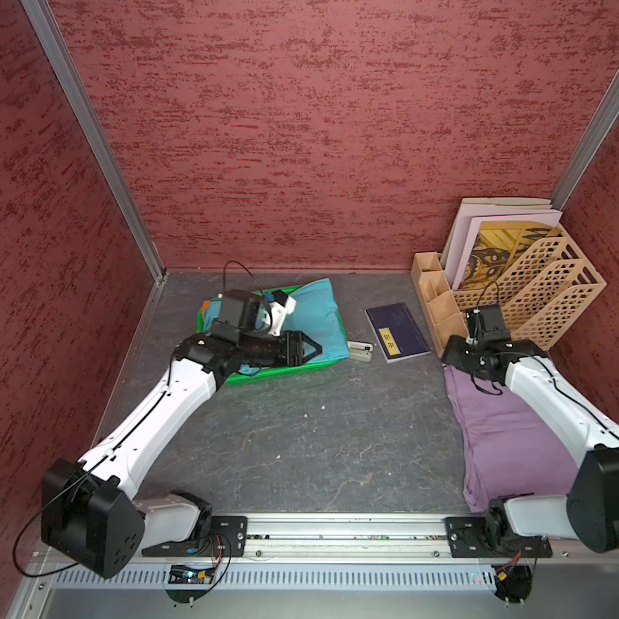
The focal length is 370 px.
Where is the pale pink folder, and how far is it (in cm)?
(473, 212), 100.0 cm
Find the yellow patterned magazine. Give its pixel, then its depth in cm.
(497, 246), 99.6 cm
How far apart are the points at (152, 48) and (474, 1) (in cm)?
64.6
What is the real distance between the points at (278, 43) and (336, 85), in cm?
14.4
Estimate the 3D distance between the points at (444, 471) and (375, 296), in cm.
53.1
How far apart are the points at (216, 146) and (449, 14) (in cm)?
57.4
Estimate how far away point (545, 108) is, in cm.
86.4
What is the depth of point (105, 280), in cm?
97.2
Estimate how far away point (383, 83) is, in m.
0.817
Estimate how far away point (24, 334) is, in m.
0.705
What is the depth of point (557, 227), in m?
0.963
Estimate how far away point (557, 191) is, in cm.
101.1
